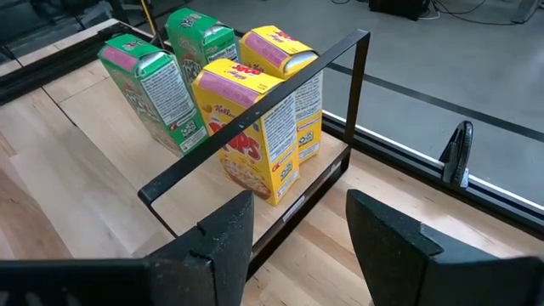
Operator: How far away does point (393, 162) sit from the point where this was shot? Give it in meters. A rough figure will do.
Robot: 0.34
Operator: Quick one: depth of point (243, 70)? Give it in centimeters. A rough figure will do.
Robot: 21
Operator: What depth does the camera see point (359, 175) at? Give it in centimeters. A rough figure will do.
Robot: 35
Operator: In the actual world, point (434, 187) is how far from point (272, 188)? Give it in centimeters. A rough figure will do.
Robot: 20
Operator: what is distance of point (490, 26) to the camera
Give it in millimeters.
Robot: 2271
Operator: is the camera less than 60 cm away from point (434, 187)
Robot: Yes
